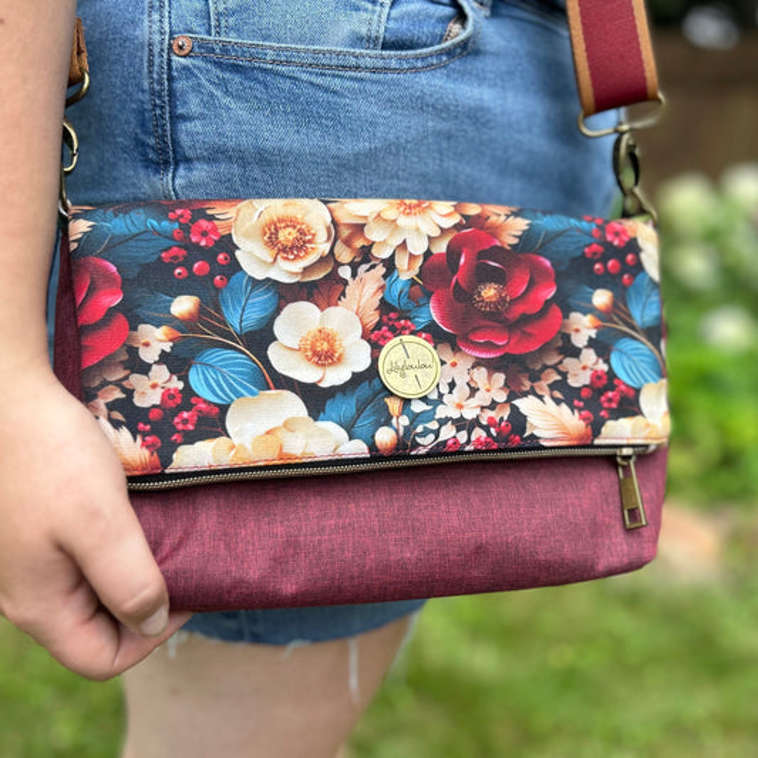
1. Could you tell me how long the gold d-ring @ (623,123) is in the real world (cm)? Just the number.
4
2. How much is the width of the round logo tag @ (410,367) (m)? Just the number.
0.03
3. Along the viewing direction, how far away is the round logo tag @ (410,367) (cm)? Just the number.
53
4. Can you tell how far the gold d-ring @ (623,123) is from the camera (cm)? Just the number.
59
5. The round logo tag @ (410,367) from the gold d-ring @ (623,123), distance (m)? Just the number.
0.17
